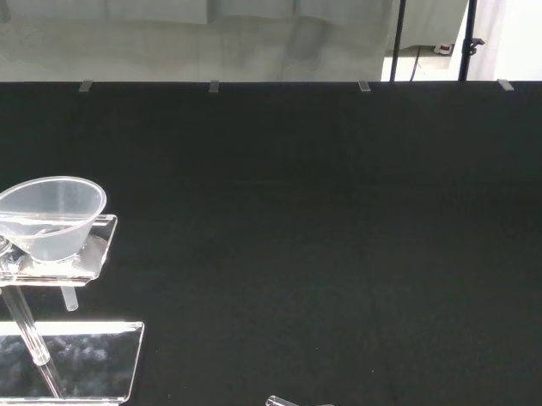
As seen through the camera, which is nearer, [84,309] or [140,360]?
[140,360]

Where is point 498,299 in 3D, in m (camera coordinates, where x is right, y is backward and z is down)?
(0.272, -0.631, 0.115)

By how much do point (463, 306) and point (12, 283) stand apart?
18.84 inches

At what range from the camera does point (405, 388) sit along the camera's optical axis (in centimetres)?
53.9

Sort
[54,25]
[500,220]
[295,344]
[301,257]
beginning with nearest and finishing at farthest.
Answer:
[295,344] < [301,257] < [500,220] < [54,25]

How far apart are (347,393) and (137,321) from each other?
0.804 ft

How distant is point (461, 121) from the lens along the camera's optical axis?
0.942 metres

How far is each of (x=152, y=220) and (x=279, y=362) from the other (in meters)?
0.285

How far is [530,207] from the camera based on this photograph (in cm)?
76.3

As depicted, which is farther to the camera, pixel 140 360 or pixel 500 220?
pixel 500 220

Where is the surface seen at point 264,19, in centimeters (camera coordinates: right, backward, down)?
(-1.5, -114.4, -39.9)

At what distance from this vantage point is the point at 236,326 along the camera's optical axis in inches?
23.39

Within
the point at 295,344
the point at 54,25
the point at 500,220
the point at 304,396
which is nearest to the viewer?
the point at 304,396

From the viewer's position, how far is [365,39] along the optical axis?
1.199m

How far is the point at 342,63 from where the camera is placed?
1.216 meters

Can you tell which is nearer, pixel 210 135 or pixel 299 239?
pixel 299 239

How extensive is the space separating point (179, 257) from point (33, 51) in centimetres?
74.5

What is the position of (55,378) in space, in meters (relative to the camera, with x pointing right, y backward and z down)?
(-0.220, -0.541, 0.180)

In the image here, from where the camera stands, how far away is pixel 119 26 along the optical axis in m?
1.140

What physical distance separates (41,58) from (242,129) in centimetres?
55.6

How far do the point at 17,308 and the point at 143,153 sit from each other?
40.2 cm

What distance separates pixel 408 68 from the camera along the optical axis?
2.202 metres

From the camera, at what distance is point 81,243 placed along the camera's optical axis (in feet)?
1.412
